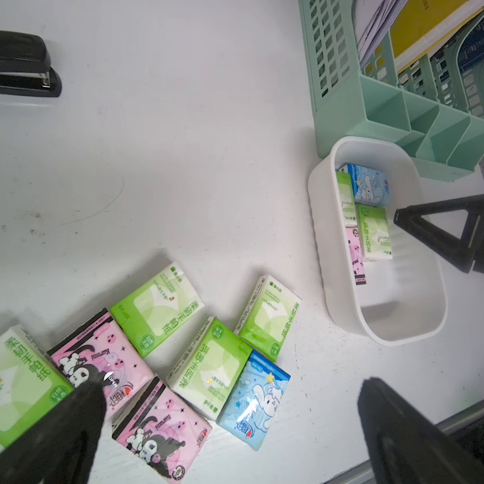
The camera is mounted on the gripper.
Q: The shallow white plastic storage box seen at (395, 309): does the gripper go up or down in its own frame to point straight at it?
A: down
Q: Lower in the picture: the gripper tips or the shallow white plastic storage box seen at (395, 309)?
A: the gripper tips
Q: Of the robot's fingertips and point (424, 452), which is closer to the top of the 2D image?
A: the robot's fingertips
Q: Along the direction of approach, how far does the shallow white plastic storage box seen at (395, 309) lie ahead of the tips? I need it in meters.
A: 0.240 m
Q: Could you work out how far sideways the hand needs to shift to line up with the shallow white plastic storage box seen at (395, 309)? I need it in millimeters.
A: right 233 mm
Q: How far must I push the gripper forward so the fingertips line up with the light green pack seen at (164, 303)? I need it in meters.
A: 0.143 m
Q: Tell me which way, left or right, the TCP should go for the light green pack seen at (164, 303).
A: left
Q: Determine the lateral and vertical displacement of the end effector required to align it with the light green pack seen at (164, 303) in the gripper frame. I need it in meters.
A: left 0.066 m, then down 0.080 m
